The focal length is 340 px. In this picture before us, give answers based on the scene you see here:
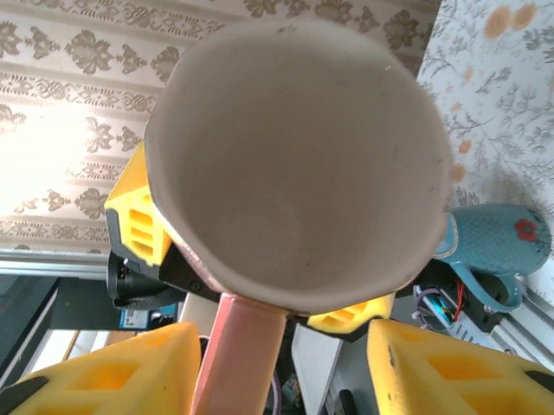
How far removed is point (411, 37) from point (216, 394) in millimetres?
716

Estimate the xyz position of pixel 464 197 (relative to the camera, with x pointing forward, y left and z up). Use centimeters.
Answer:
(46.8, -25.8, 1.4)

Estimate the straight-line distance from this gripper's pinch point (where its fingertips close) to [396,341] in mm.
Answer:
31

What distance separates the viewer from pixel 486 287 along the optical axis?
39.9cm

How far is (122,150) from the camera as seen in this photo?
0.638m

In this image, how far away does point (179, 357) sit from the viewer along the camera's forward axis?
0.076m

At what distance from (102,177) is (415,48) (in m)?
0.657

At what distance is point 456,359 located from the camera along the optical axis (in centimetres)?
7.1

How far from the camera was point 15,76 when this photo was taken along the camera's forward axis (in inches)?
21.88

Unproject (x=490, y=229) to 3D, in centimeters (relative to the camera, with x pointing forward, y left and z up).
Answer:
(33.2, -20.9, -2.2)

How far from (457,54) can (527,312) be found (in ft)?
1.221

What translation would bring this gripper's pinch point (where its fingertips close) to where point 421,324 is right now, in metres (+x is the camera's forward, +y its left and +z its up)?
(0.434, -0.221, -0.149)

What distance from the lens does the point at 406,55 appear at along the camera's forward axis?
655 mm

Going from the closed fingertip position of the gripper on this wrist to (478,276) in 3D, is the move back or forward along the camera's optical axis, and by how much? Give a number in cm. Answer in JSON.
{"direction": "forward", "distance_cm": 31.6}

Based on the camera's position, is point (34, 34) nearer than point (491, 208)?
No

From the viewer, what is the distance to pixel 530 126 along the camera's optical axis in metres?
0.381

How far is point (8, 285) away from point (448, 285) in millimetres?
3978

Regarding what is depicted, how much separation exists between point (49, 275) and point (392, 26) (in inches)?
33.77

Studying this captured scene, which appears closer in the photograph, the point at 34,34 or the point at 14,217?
the point at 34,34

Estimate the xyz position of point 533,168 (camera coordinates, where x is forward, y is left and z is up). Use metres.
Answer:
(0.373, -0.284, 0.044)

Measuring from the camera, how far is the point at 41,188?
640mm

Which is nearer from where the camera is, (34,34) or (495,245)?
(495,245)

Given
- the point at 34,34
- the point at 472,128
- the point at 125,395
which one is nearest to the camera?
the point at 125,395

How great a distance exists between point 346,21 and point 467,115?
288mm

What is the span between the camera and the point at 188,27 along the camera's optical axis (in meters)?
0.570

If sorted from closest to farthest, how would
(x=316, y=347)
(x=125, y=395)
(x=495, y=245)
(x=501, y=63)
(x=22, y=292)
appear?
(x=125, y=395) < (x=495, y=245) < (x=501, y=63) < (x=316, y=347) < (x=22, y=292)

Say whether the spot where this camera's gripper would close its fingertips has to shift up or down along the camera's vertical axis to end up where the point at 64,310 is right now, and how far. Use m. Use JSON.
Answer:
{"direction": "down", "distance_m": 0.217}
